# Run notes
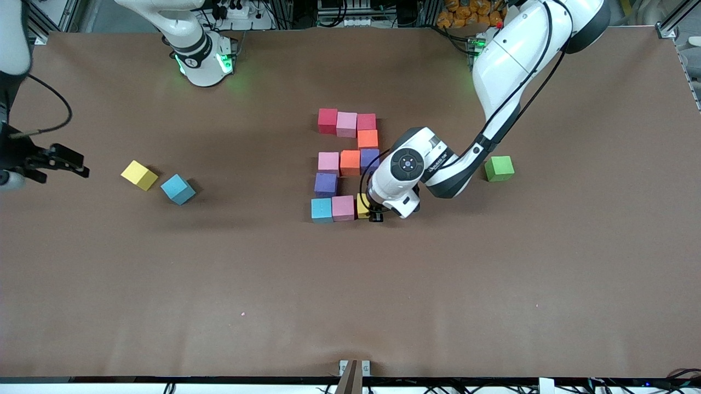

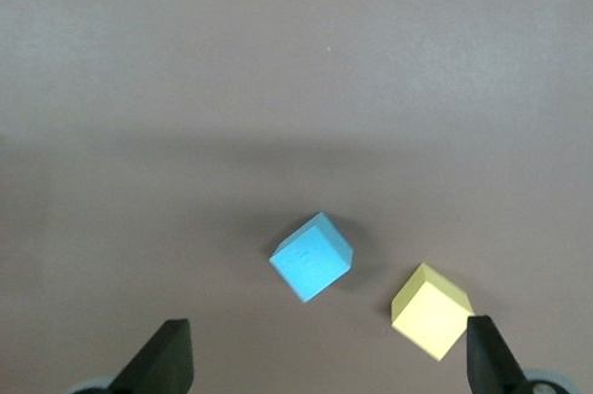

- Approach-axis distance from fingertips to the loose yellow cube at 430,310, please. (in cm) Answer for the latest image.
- Depth-wise, along the approach, the loose yellow cube at 430,310 lies in front of the fingers by 29.7 cm.
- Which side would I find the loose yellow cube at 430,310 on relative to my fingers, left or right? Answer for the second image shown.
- Relative to my fingers, the loose yellow cube at 430,310 is on my right.
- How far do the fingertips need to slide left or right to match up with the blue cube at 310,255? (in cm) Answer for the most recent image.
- Taken left-right from the claw, the blue cube at 310,255 is located 3.8 cm to the left.
